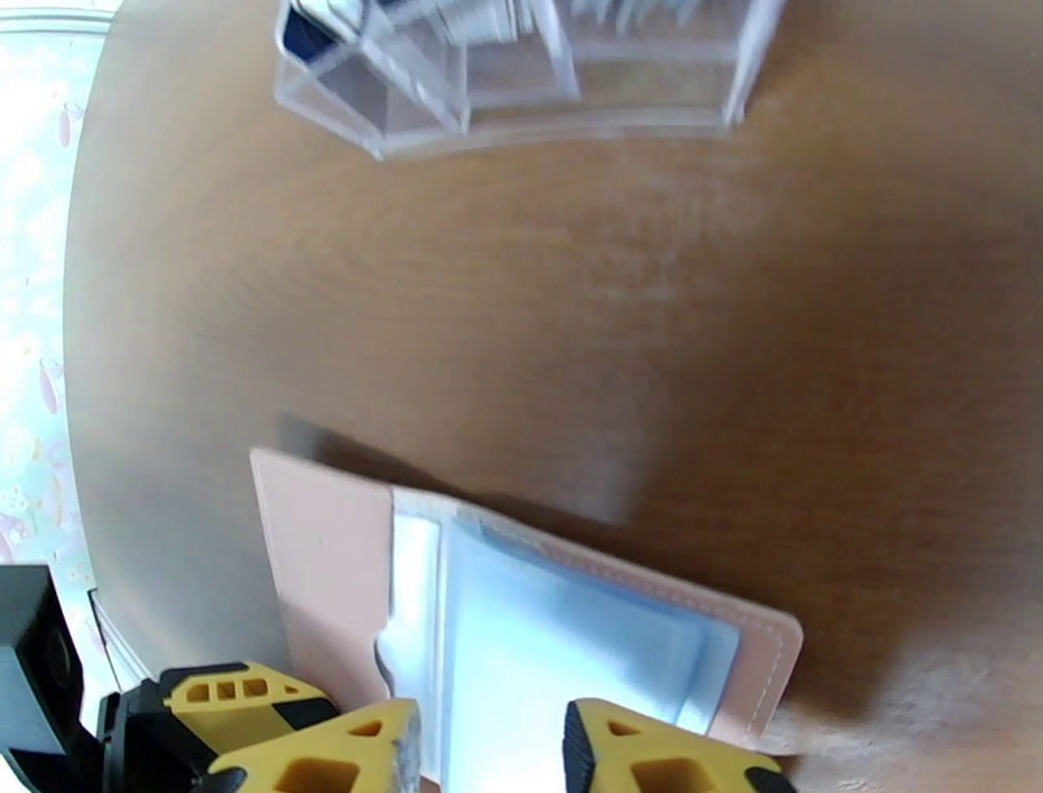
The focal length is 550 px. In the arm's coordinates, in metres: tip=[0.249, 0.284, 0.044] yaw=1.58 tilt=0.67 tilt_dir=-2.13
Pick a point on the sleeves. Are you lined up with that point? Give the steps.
Sleeves: pixel (549, 641)
Spot straight below the gripper: (592, 642)
Gap right in the picture: about -0.010 m
Gap up in the picture: about -0.002 m
Picture right, in the arm's axes = (cos(yaw), sin(yaw)) = (cos(1.58), sin(1.58)) = (-0.009, 1.000)
Picture up, in the arm's axes = (-sin(yaw), cos(yaw)) = (-1.000, -0.009)
Move = gap right * picture right + gap up * picture up = -0.010 * (-0.009, 1.000) + (-0.002) * (-1.000, -0.009) = (0.002, -0.010) m
New position = tip + move = (0.249, 0.284) + (0.002, -0.010) = (0.251, 0.274) m
Length of the move = sqrt(0.002^2 + (-0.010)^2) = 0.010 m
Lined up (within 0.02 m)? 0.010 < 0.02, so yes
